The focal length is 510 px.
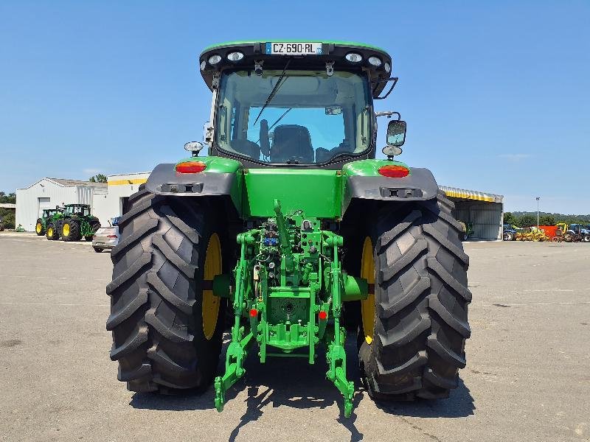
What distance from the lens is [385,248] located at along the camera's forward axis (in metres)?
3.59

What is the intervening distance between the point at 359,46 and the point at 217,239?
7.08 feet

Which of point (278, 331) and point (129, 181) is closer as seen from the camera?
point (278, 331)

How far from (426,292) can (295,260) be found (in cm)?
93

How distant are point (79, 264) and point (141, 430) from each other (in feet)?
48.6

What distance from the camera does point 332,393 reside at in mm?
4008

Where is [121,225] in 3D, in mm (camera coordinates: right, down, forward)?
(-1299, 30, 3803)

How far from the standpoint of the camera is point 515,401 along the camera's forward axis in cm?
405

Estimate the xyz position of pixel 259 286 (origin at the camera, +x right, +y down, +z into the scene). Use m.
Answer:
(-0.26, 0.49, 3.74)

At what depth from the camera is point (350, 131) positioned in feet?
16.0

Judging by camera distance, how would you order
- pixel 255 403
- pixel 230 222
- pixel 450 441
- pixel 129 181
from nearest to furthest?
pixel 450 441
pixel 255 403
pixel 230 222
pixel 129 181

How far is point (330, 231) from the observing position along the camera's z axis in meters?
4.12

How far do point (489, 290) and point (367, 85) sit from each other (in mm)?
8481

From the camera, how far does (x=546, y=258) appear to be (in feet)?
80.9

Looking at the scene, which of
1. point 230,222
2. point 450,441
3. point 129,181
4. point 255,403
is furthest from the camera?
point 129,181

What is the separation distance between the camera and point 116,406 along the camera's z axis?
3.74 meters

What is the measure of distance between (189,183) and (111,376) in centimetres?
206

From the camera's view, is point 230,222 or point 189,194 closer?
point 189,194

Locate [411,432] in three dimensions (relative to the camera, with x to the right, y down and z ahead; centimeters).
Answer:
(76, 139, 332)

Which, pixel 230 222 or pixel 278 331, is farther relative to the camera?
pixel 230 222

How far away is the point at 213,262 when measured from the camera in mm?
4344

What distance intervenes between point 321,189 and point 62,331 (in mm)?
4215

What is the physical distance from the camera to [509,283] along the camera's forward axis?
13.3 meters
